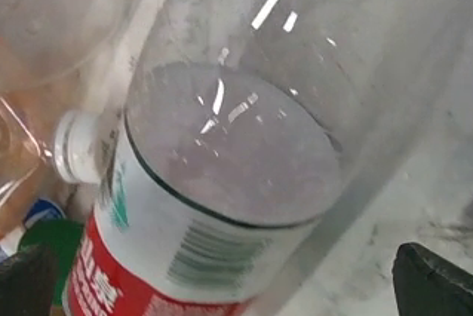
**What distance is the white cap @ x=77, y=134 from the camera at?**
23.5 cm

**length the white cap @ x=77, y=134 please**
2.9 cm

